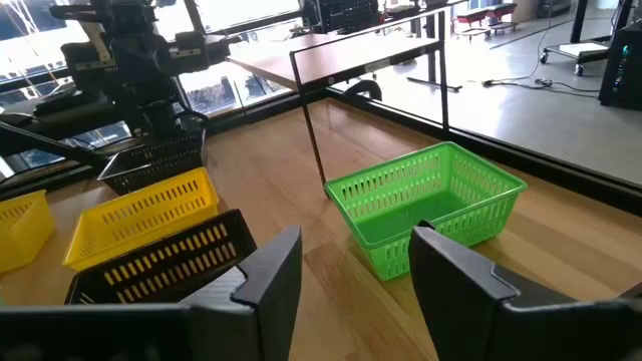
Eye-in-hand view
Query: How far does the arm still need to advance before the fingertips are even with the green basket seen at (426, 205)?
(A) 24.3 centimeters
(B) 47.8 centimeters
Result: (A)
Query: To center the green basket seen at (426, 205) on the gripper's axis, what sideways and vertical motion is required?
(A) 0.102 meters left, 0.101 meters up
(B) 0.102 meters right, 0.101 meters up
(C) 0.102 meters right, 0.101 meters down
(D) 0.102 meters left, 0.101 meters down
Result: (C)
